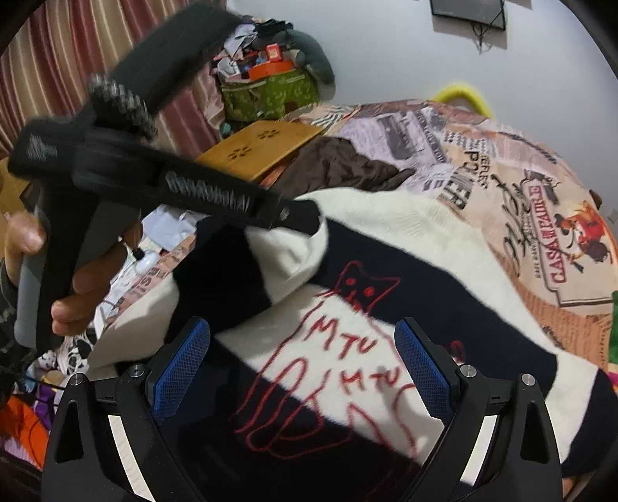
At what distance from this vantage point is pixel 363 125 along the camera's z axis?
60.3cm

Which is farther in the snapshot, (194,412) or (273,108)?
(273,108)

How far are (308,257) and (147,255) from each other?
0.411m

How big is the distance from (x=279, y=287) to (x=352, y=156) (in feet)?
1.168

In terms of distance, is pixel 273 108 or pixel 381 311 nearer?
pixel 381 311

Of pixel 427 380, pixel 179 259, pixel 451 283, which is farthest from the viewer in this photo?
pixel 179 259

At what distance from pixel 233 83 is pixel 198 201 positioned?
5.679ft

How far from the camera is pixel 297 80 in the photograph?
1.302m

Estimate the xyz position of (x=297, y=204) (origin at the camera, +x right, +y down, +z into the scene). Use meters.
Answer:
(-0.007, -0.027, 0.138)

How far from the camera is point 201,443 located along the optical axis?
4.17 inches

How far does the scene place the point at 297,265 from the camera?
22.0 centimetres

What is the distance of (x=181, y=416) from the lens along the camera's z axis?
120 millimetres

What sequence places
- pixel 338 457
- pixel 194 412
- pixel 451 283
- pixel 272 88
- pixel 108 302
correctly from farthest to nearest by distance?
pixel 272 88, pixel 108 302, pixel 451 283, pixel 194 412, pixel 338 457

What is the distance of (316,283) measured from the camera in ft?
0.732

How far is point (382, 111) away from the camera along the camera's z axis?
610 mm

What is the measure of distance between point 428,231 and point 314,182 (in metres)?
0.215

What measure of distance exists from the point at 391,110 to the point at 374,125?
0.089 meters

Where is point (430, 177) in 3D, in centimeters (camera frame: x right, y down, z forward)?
(20.6, -12.4, 35.8)

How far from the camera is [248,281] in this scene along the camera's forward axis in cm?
20.5

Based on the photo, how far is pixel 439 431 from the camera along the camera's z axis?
0.366 ft

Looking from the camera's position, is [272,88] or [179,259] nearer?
[179,259]

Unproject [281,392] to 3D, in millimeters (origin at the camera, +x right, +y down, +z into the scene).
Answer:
(-17, 89, 132)

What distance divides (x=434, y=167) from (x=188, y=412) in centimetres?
49.6
